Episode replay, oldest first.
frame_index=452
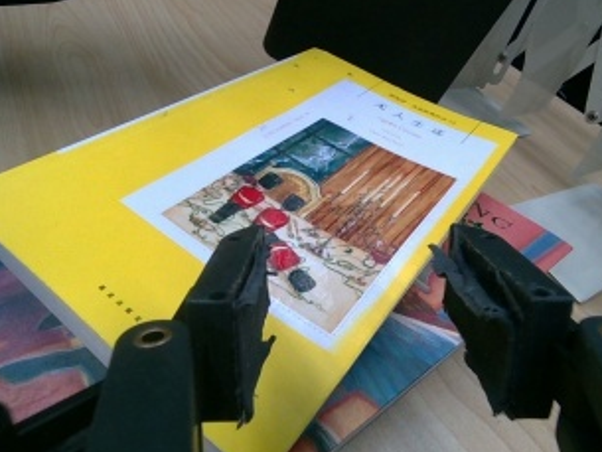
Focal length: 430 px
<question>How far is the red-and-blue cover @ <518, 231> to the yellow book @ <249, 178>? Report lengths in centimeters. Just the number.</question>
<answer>13.2</answer>
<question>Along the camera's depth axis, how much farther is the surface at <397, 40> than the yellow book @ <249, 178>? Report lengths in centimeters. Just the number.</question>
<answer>12.7</answer>
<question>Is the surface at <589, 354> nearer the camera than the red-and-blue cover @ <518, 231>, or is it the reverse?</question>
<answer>surface at <589, 354></answer>
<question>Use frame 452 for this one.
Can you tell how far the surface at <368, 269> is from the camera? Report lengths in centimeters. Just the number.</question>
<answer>15.6</answer>
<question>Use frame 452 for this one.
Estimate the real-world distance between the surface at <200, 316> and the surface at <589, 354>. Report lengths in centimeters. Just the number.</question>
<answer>5.8</answer>
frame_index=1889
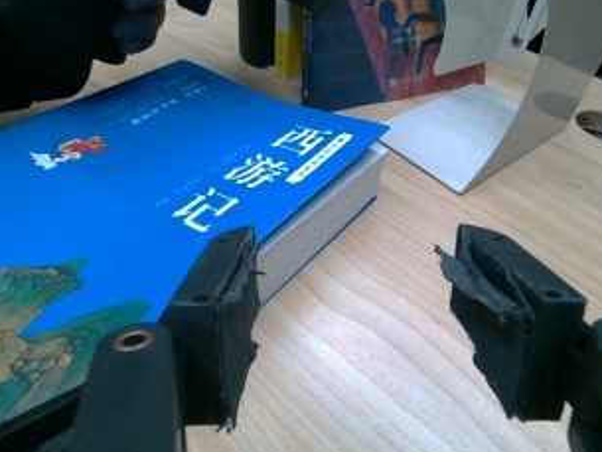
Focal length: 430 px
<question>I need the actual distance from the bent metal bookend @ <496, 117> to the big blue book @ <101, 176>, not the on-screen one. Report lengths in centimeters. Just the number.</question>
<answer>27.6</answer>
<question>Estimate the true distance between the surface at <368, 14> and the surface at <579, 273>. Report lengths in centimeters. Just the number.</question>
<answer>20.9</answer>
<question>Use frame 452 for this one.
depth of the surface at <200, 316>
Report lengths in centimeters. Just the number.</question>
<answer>6.8</answer>
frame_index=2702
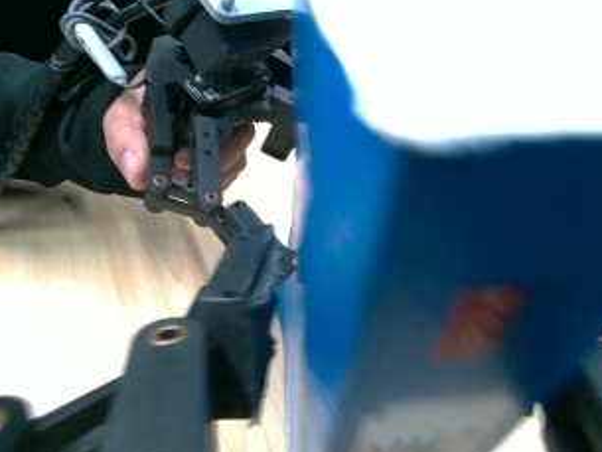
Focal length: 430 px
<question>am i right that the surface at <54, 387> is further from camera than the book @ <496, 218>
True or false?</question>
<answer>True.</answer>
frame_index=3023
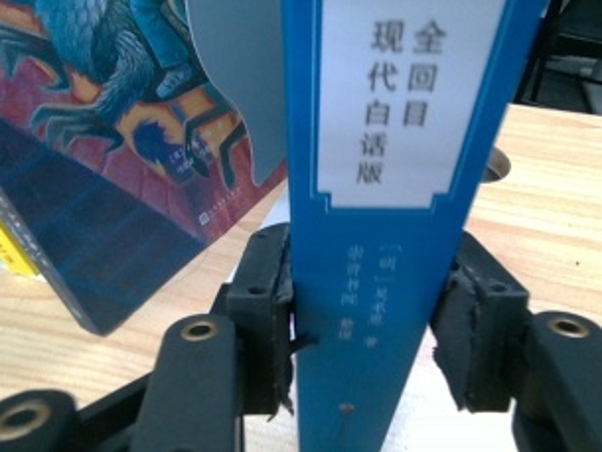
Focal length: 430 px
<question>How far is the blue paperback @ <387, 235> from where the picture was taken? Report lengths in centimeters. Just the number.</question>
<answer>7.0</answer>
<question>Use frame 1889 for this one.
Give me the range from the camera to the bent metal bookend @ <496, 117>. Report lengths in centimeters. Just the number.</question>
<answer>32.2</answer>
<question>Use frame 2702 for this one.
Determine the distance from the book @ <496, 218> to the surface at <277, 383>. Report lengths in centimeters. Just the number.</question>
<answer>24.2</answer>
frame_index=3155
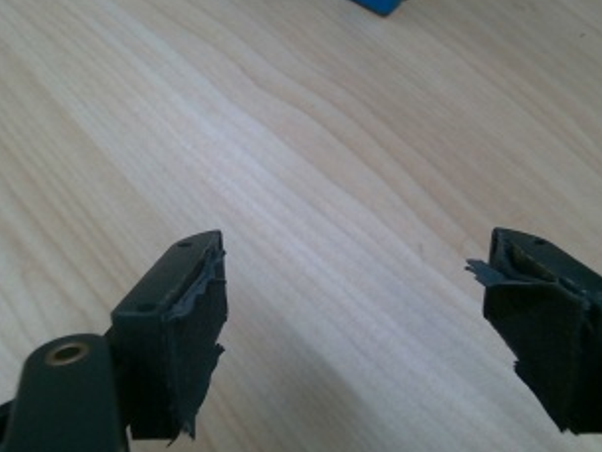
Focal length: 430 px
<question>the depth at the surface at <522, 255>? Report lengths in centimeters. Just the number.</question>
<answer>8.4</answer>
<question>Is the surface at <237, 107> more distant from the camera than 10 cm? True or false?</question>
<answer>True.</answer>
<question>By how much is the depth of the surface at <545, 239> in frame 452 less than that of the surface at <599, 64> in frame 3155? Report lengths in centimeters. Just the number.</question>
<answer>5.2</answer>
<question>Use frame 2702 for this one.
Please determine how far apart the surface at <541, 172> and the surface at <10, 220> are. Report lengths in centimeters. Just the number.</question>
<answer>39.6</answer>
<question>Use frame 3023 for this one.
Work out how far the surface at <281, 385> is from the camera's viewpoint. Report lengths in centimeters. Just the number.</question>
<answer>7.8</answer>
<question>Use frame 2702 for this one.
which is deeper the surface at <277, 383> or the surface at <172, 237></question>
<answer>surface at <172, 237></answer>
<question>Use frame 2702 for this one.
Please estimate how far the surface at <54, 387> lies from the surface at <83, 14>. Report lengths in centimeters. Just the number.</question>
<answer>20.5</answer>
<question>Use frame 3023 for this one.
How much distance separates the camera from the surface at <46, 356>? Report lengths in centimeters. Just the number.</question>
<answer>18.5</answer>
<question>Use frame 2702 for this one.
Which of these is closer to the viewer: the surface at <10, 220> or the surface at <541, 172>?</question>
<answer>surface at <541, 172></answer>
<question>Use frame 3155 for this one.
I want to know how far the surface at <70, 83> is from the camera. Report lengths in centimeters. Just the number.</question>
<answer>16.5</answer>
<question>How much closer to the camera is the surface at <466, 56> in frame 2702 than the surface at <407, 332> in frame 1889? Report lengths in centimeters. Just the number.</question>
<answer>14.7</answer>
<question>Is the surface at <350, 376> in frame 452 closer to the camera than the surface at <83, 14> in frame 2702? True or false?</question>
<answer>True.</answer>
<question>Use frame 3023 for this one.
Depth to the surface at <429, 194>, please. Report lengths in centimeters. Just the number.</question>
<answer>6.5</answer>
